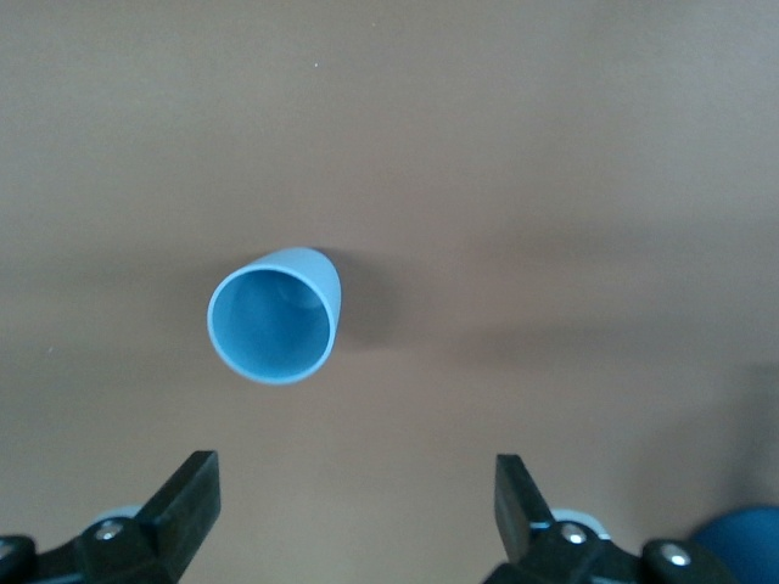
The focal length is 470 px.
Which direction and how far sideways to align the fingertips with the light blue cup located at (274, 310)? About 8.2 centimeters left.
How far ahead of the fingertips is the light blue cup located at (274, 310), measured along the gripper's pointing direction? That'd be 22.1 centimeters.
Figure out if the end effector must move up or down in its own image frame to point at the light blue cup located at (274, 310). Up, in the image.
